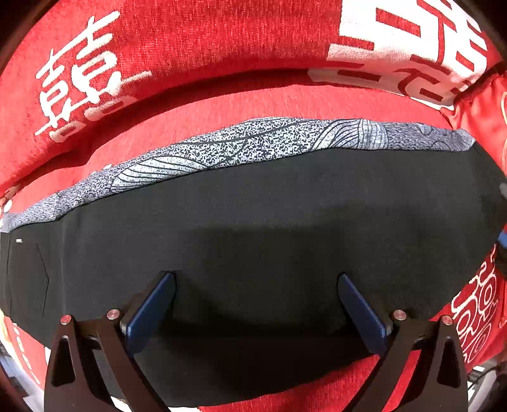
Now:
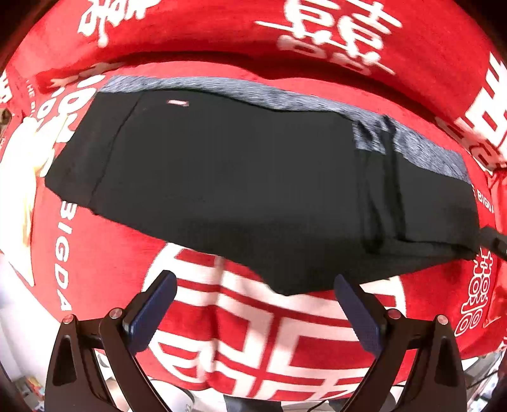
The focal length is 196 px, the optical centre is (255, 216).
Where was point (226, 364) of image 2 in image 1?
out of view
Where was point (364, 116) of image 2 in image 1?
[92, 187]
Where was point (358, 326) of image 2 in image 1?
on the gripper
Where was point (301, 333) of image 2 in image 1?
out of view
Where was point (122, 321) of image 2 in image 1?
on the gripper
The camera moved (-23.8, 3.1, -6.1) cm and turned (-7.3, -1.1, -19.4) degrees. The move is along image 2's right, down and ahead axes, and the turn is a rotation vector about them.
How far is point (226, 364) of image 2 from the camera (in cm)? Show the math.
In image 1: out of view, so can't triangulate
Depth ≈ 17.1 cm
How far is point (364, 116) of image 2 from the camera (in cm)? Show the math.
In image 1: (92, 187)
Lens distortion: too large to triangulate
Depth ≈ 17.6 cm
